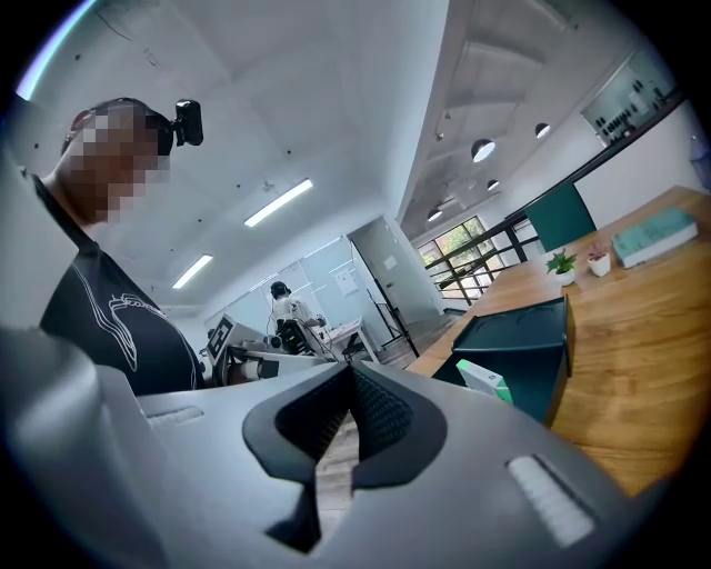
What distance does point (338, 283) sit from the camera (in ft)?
10.687

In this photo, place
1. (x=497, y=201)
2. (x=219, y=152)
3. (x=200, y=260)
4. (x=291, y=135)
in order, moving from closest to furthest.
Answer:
(x=219, y=152)
(x=291, y=135)
(x=200, y=260)
(x=497, y=201)

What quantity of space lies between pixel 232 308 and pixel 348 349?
2.982 meters

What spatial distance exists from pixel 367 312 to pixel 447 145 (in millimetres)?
4451

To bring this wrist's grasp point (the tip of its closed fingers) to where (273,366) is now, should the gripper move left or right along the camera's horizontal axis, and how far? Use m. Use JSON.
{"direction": "left", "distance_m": 0.075}

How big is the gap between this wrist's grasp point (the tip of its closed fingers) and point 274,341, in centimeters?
16.8

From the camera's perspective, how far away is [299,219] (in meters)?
3.401

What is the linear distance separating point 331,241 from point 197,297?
4.088 meters

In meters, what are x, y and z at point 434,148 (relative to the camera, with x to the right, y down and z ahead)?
(1.953, -3.166, 3.161)

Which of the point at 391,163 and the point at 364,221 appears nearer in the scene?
the point at 391,163

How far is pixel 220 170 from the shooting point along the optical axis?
1912 mm

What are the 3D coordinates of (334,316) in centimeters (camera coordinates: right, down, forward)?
(-35.5, 68.8, 316.9)

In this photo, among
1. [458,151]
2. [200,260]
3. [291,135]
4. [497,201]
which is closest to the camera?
[291,135]

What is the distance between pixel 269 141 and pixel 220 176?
3.144 feet

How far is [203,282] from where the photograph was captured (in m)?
3.572

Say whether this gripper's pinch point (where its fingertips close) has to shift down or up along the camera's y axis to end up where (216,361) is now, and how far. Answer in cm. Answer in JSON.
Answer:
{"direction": "down", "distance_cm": 4.6}

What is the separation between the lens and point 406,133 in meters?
1.485

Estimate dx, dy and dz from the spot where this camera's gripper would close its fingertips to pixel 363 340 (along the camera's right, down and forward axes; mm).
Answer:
(149, 766, 2094)

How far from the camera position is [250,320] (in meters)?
3.405

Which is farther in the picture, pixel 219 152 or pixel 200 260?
pixel 200 260

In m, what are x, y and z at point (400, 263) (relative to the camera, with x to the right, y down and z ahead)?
(0.976, -0.343, 3.385)

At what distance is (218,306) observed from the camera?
351.9 centimetres

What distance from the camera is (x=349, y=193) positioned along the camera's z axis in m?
3.397

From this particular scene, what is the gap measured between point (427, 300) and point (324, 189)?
3.046 meters

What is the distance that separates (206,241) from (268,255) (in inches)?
56.57

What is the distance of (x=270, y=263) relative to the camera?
3.477m

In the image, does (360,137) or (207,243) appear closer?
(360,137)
